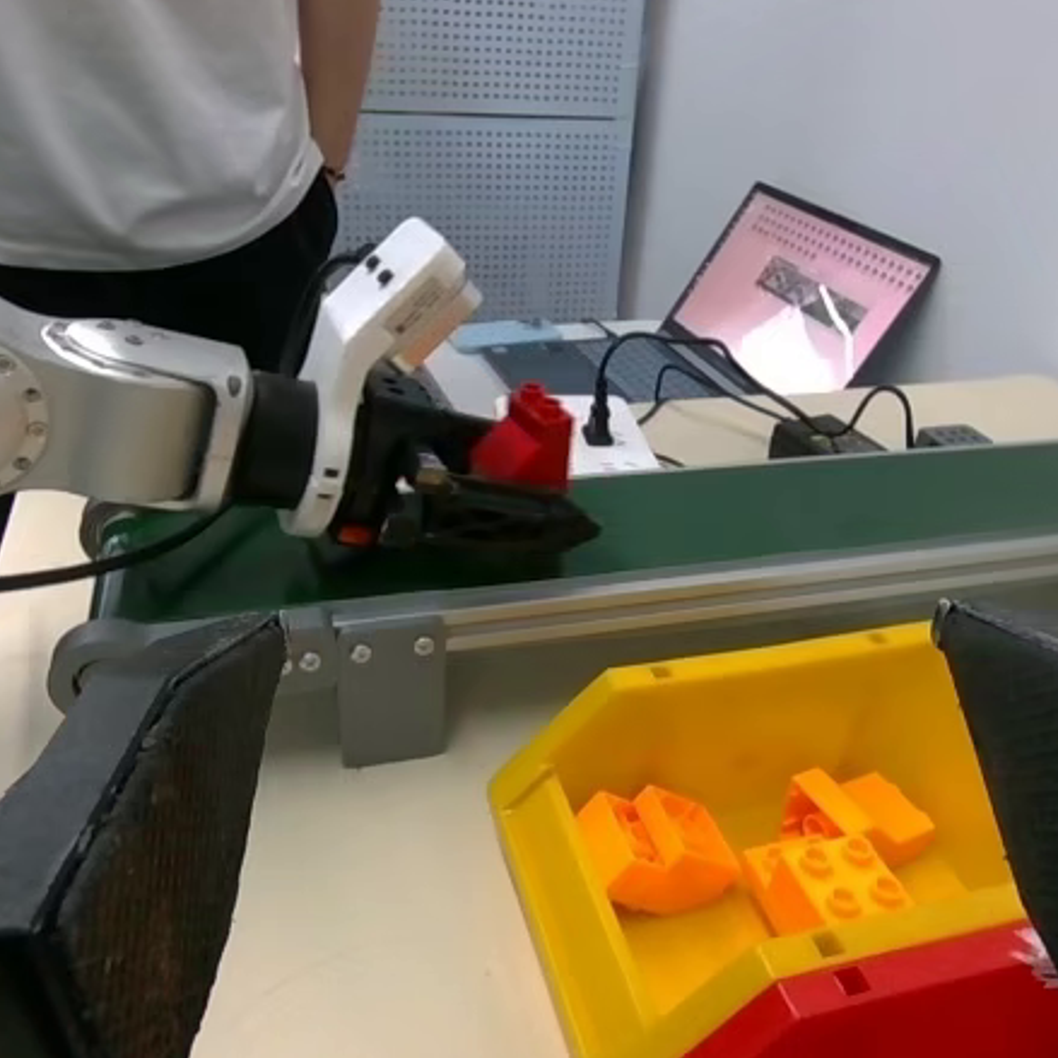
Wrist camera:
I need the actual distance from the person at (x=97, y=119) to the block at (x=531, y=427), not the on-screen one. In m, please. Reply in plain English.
The 3D distance between the person at (x=97, y=119) and the block at (x=531, y=427) comes to 0.643 meters.
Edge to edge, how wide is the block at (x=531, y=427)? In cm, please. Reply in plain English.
To fit around the block at (x=531, y=427), the fingers should spread 3.2 centimeters.
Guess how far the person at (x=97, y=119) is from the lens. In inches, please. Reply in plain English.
In camera coordinates, the person at (x=97, y=119) has a depth of 31.2 inches.
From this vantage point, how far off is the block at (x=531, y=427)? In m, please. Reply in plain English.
The distance between the lens and the block at (x=531, y=427) is 0.366 meters.
